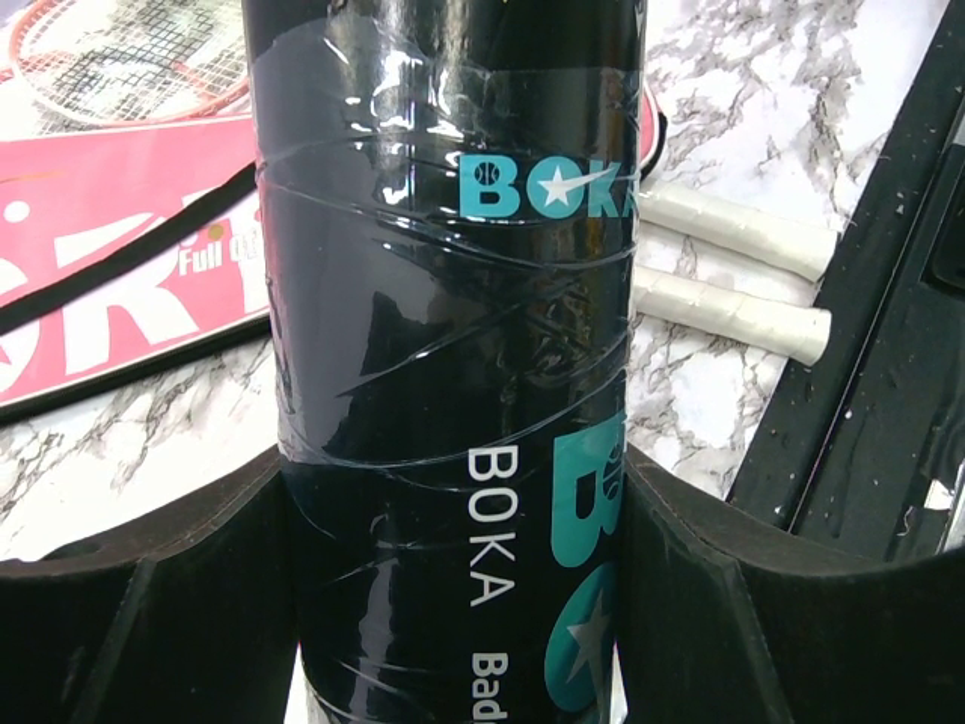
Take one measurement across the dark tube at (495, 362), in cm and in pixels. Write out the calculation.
Real span: about 5.6 cm
Edge pixels: (278, 362), (624, 362)
Span in pixels = 624 - 278 = 346 px
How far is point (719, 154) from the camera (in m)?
0.39
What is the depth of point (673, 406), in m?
0.32
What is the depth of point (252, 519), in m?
0.10
